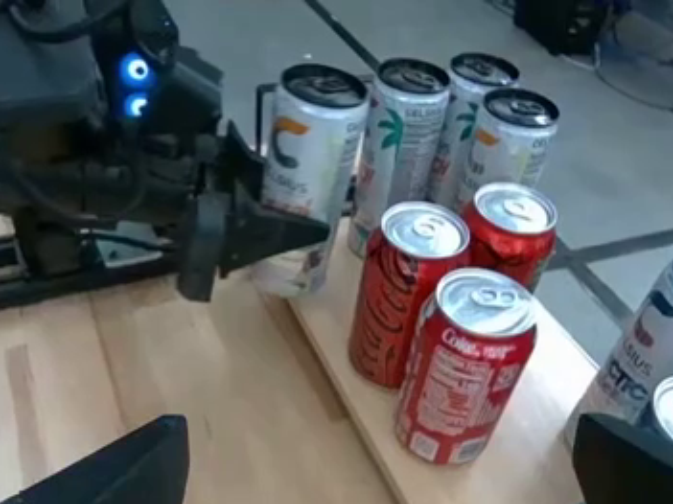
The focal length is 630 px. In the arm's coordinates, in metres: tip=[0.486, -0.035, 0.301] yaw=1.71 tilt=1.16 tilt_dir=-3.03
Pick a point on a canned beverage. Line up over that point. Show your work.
Canned beverage: pixel (420, 242)
Where the gripper would land: below the picture
Gap right in the picture: about 0.047 m
Gap up in the picture: about 0.240 m
Picture right, in the arm's axes = (cos(yaw), sin(yaw)) = (cos(1.71), sin(1.71)) = (-0.139, 0.990)
Picture up, in the arm's axes = (-sin(yaw), cos(yaw)) = (-0.990, -0.139)
Move = gap right * picture right + gap up * picture up = 0.047 * (-0.139, 0.990) + 0.240 * (-0.990, -0.139) = (-0.244, 0.013) m
New position = tip + move = (0.486, -0.035) + (-0.244, 0.013) = (0.242, -0.022) m
Length of the move = sqrt((-0.244)^2 + 0.013^2) = 0.244 m
Lined up to begin with (within 0.02 m)? 0.244 >= 0.02, so no
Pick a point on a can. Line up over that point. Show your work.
Can: pixel (476, 338)
Where the gripper would land: below the picture
Gap right in the picture: about 0.071 m
Gap up in the picture: about 0.169 m
Picture right, in the arm's axes = (cos(yaw), sin(yaw)) = (cos(1.71), sin(1.71)) = (-0.139, 0.990)
Picture up, in the arm's axes = (-sin(yaw), cos(yaw)) = (-0.990, -0.139)
Move = gap right * picture right + gap up * picture up = 0.071 * (-0.139, 0.990) + 0.169 * (-0.990, -0.139) = (-0.177, 0.047) m
New position = tip + move = (0.486, -0.035) + (-0.177, 0.047) = (0.309, 0.012) m
Length of the move = sqrt((-0.177)^2 + 0.047^2) = 0.183 m
Lined up to begin with (within 0.02 m)? 0.183 >= 0.02, so no
